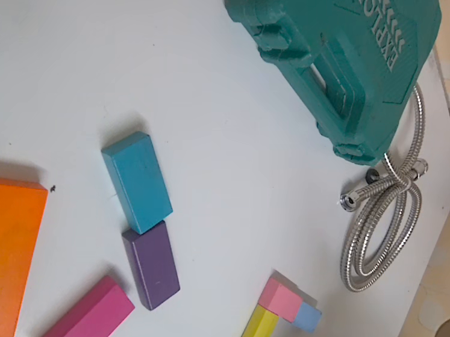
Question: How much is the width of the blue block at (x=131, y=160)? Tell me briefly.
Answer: Close to 3.1 centimeters.

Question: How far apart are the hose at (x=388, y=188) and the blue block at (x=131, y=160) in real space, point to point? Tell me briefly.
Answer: They're about 37.4 centimeters apart.

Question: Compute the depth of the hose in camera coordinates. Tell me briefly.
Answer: 53.0 centimeters, roughly.

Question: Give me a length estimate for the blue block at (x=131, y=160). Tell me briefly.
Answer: Maybe 6.2 centimeters.

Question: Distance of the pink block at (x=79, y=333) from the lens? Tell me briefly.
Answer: Close to 26.2 centimeters.

